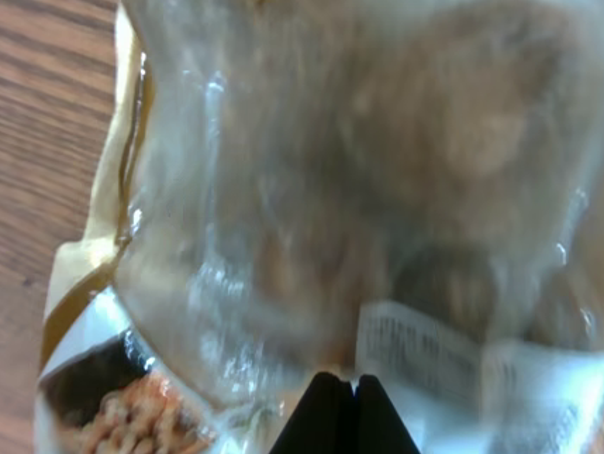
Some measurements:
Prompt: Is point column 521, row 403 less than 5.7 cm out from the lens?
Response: no

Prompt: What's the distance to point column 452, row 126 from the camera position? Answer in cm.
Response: 10.1 cm

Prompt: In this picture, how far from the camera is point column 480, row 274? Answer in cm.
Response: 10.9 cm

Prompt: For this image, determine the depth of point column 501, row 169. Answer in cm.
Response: 10.0 cm

